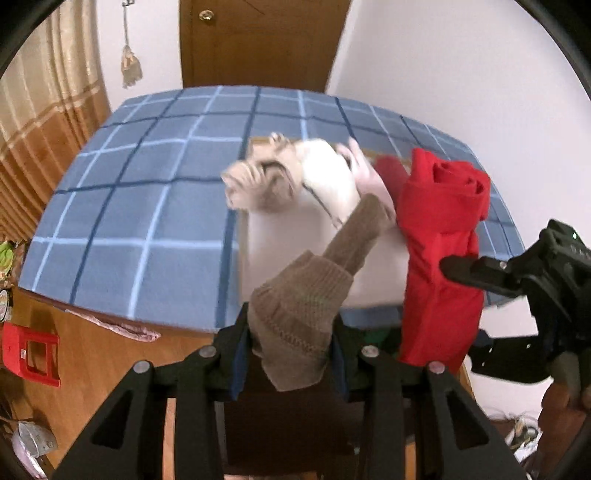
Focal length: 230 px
Question: Which of pixel 153,144 or pixel 428,309 is the shorter distance from the camera?
Answer: pixel 428,309

Question: Estimate how far pixel 428,309 lies from pixel 252,221 in the physical scene.
Answer: 21.4 cm

Question: I want to know how far pixel 413,346 is from the camera.
Answer: 12.3 cm

Question: Need depth of pixel 252,221 from the camera.
Answer: 27.1 cm

Question: does pixel 336,73 sit closer to the lens than pixel 441,311 does
Answer: nope

Question: How far away from the viewer does pixel 473,300 sit?
Answer: 10.6 cm

